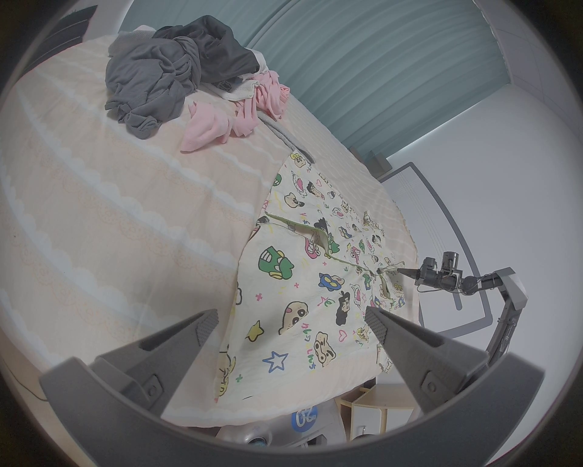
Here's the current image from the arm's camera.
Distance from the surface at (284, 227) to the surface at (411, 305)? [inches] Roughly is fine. 30
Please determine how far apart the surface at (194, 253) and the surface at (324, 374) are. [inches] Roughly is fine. 9
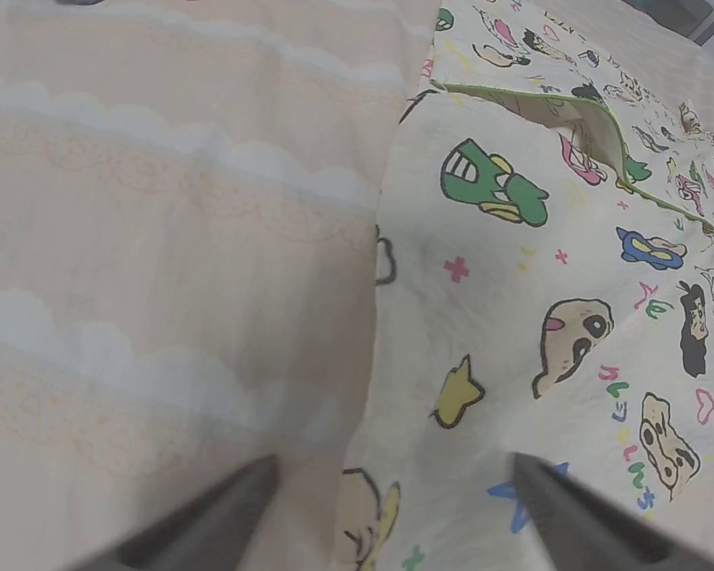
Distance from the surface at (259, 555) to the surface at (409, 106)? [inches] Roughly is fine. 7
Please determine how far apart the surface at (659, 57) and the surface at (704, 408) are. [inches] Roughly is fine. 33
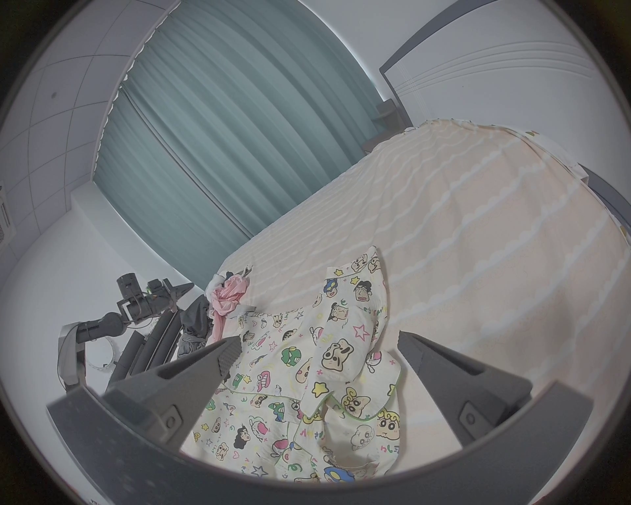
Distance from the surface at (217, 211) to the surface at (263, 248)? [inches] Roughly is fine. 39
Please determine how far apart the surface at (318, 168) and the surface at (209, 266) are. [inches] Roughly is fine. 73
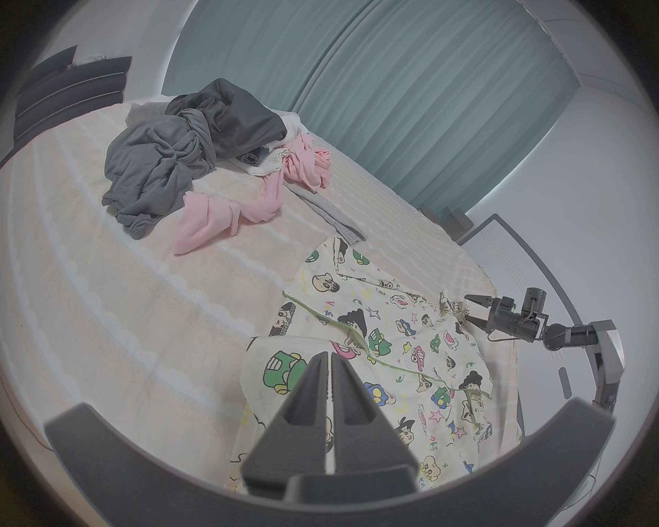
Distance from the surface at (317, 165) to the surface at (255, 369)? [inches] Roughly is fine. 18
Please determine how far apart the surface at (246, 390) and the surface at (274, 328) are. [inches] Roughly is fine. 3
